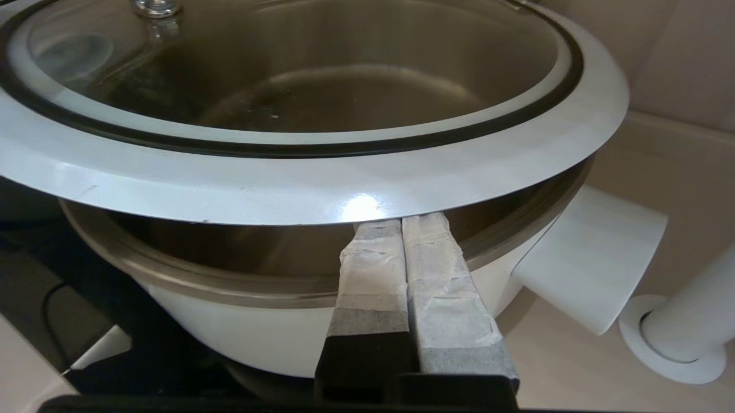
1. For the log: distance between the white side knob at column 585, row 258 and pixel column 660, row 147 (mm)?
285 mm
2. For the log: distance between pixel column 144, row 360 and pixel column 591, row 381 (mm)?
291 mm
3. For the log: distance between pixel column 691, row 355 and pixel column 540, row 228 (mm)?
165 mm
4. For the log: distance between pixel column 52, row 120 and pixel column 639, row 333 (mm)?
329 mm
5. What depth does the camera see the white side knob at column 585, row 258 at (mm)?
174 mm
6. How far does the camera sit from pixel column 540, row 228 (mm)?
157 mm
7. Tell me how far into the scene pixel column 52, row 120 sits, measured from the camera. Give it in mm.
110 mm
